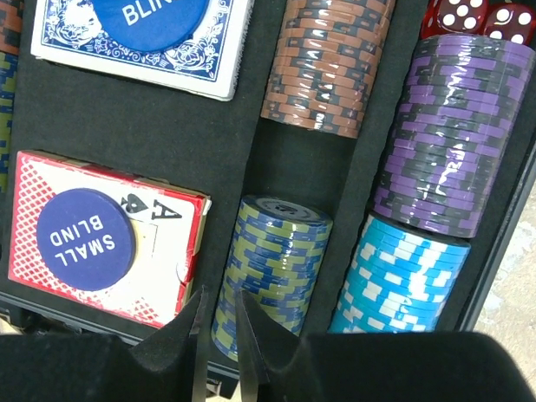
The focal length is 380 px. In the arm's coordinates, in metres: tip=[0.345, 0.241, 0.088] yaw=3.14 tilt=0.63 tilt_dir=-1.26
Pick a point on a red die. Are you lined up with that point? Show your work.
Red die: pixel (512, 21)
Spot straight below the gripper: (229, 284)
Offset right in the image ≈ 0.104 m
Offset up in the image ≈ 0.103 m
Image right, in the arm's axes = (cos(yaw), sin(yaw)) = (cos(3.14), sin(3.14)) = (-1.000, 0.002)
Image up, in the arm's axes = (-sin(yaw), cos(yaw)) = (-0.002, -1.000)
Move = offset right · image right + offset up · image up = 0.104 · (-1.000, 0.002) + 0.103 · (-0.002, -1.000) = (-0.104, -0.103) m
Target = tip + move = (0.345, 0.241) + (-0.104, -0.103) = (0.241, 0.138) m
Distance to move = √((-0.104)² + (-0.103)²) = 0.146 m
Lined up (within 0.02 m)? 0.146 ≥ 0.02, so no
